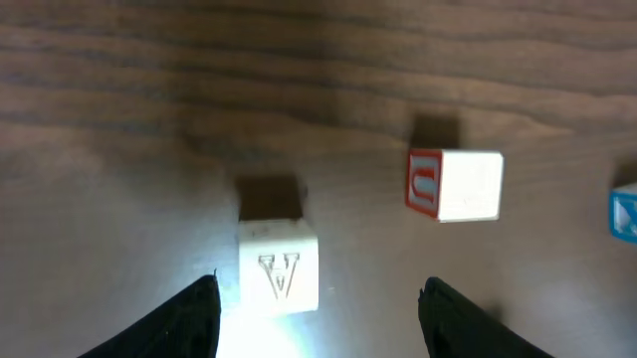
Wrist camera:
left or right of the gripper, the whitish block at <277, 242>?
Left, judging by the image.
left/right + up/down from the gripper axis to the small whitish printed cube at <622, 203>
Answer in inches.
The in-plane displacement from the gripper axis to the small whitish printed cube at <622, 203> amounts to 7.2in to the right and 1.0in down.
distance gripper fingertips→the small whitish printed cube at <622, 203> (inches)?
The small whitish printed cube at <622, 203> is 8.2in away.
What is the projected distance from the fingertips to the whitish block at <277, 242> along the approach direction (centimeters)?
The whitish block at <277, 242>: 2.7cm.
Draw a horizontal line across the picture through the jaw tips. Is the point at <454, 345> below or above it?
The point at <454, 345> appears below the jaw tips in the picture.
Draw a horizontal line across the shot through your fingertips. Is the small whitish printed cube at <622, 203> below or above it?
In the shot, the small whitish printed cube at <622, 203> is above the fingertips.
